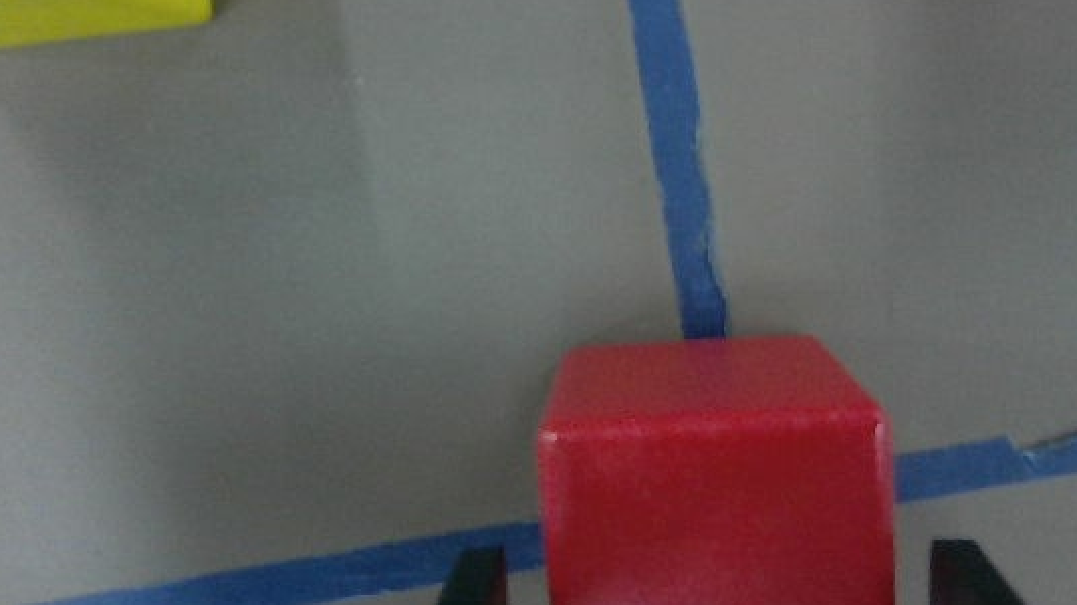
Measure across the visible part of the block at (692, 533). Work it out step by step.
Real size ≈ 4.9 cm
Edge pixels: (544, 536), (895, 531)
Size in the image = sqrt((895 - 544)^2 + (536 - 531)^2) = 351 px
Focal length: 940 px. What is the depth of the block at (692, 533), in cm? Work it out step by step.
Depth = focal length * real size / size in the image = 940 * 4.9 / 351 = 13.1 cm
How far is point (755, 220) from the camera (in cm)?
17.4
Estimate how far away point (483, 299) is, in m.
0.175
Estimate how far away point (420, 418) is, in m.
0.179
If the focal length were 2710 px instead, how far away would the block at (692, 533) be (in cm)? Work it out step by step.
Depth = focal length * real size / size in the image = 2710 * 4.9 / 351 = 37.8 cm
